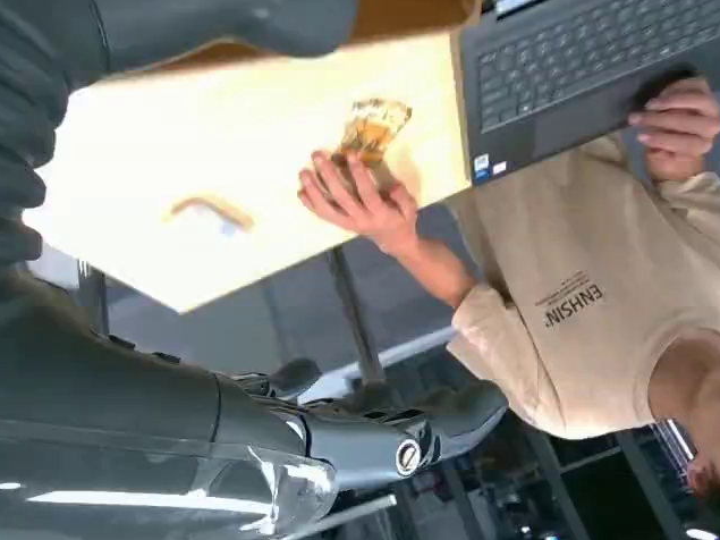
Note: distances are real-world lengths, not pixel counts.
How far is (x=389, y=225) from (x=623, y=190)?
1.498ft

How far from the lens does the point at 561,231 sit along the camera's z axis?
2.556 feet

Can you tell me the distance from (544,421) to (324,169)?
52.8 cm

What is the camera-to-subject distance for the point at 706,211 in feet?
2.379

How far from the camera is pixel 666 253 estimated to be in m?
0.727

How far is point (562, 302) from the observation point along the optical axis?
2.460 feet

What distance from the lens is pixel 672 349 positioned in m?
0.666

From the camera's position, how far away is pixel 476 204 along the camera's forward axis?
860 millimetres

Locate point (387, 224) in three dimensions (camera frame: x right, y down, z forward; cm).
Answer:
(3.1, -5.2, 55.7)

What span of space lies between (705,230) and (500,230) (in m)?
0.303

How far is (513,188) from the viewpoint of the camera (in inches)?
32.53

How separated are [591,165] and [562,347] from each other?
1.020ft

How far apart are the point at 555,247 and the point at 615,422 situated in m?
0.276

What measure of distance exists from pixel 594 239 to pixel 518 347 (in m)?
0.208

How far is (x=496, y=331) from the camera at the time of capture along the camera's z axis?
0.760 meters

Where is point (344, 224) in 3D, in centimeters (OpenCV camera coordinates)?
(-1.7, -5.1, 54.4)

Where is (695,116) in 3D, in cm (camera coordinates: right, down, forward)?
(36.6, -16.8, 52.4)

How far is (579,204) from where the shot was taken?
787 millimetres
